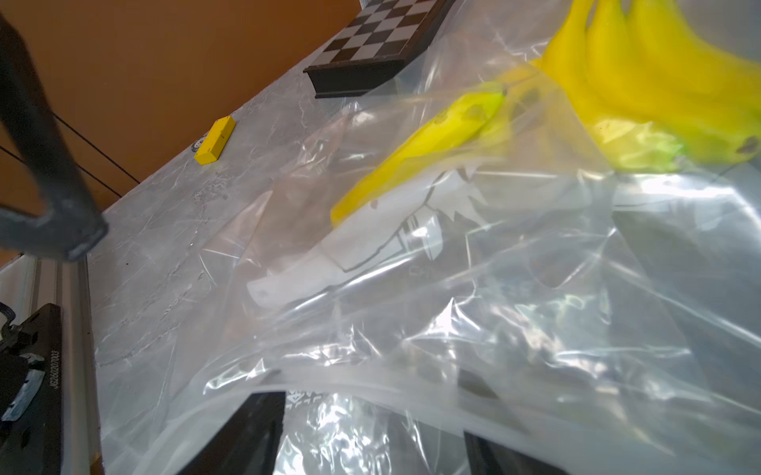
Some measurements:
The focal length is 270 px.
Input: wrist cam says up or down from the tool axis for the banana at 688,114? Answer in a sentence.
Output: To line up on the banana at 688,114, the camera view shows the gripper should go up.
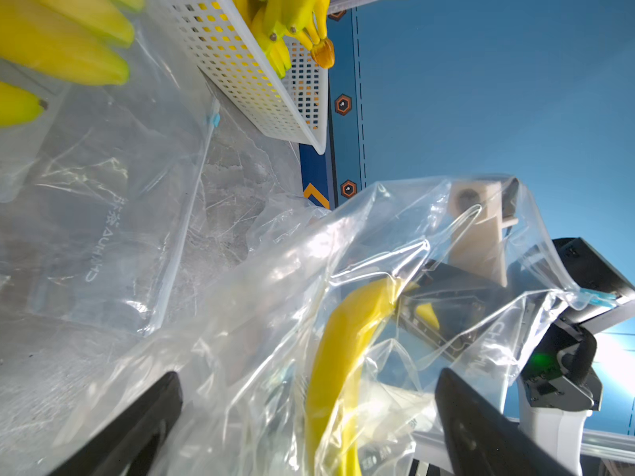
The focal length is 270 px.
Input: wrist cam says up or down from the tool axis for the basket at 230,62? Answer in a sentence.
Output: To line up on the basket, the camera view shows the gripper should go up.
